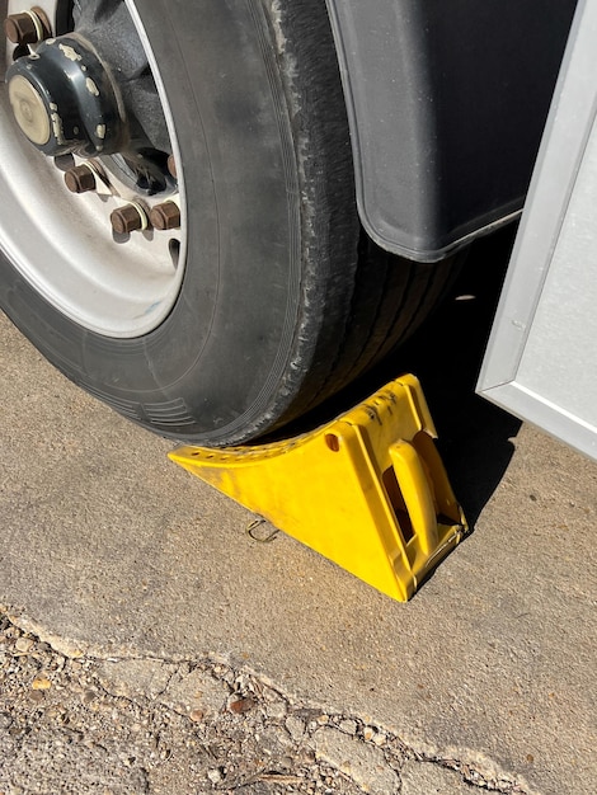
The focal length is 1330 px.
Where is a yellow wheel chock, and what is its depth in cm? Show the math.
Position in the image: (353, 489)
Edge pixels: (170, 454), (462, 514)
Size in pixels = √((462 - 170)² + (514 - 454)²) = 298 px
True size ≈ 33.1 cm
Distance = focal length · true size / size in pixels = 1330 · 33.1 / 298 = 147.7 cm
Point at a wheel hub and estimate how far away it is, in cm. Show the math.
Position in the image: (66, 99)
Edge pixels: (32, 52), (108, 154)
Size in pixels = √((108 - 32)² + (154 - 52)²) = 127 px
True size ≈ 13.4 cm
Distance = focal length · true size / size in pixels = 1330 · 13.4 / 127 = 140.3 cm
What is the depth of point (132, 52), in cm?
140.0
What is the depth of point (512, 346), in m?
1.250
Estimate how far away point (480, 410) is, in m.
1.728
